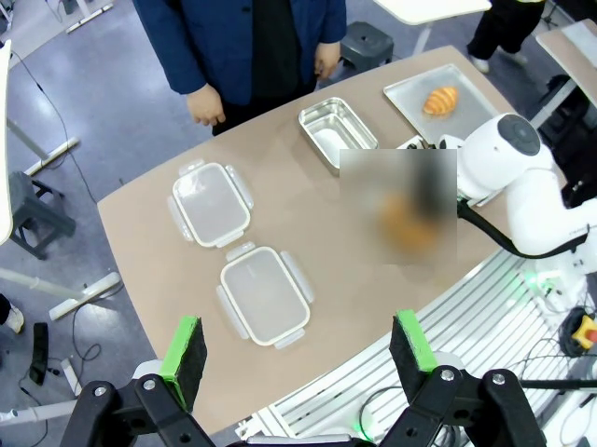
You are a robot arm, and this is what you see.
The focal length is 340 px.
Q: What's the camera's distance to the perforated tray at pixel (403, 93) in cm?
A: 86.9
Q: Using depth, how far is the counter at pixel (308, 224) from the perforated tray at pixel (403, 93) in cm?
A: 48.1
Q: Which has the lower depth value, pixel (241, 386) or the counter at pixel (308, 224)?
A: pixel (241, 386)
